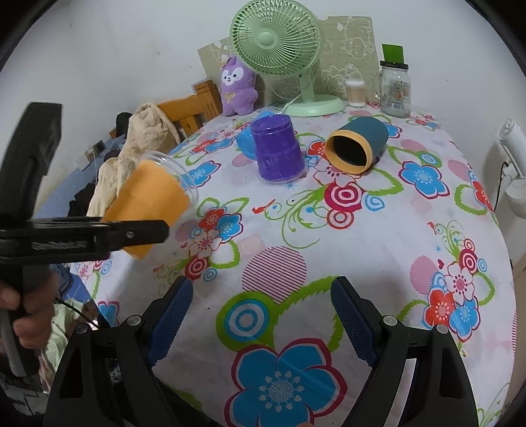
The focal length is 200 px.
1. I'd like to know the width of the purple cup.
In reality, the purple cup is 58 millimetres wide.
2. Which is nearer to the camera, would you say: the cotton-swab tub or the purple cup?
Between the cotton-swab tub and the purple cup, the one that comes first in depth is the purple cup.
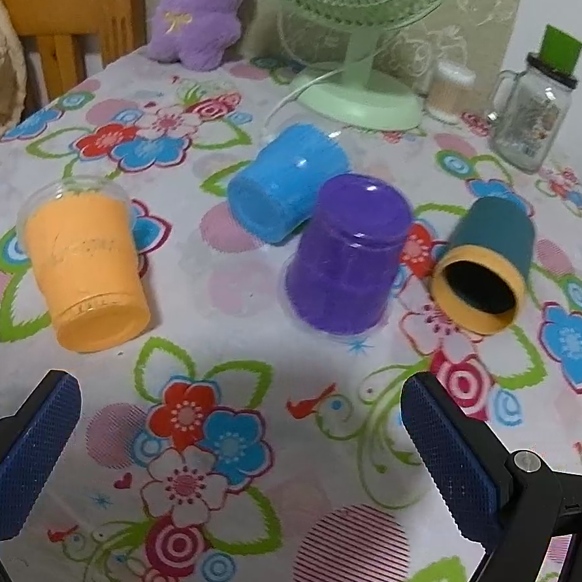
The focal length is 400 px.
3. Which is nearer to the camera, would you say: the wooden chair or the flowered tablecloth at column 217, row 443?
Between the wooden chair and the flowered tablecloth, the one that comes first in depth is the flowered tablecloth.
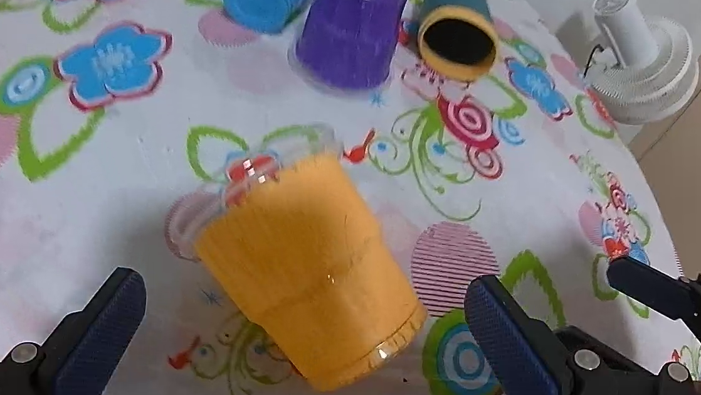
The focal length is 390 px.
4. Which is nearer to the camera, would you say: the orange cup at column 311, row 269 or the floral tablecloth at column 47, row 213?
Between the orange cup at column 311, row 269 and the floral tablecloth, the one that comes first in depth is the orange cup.
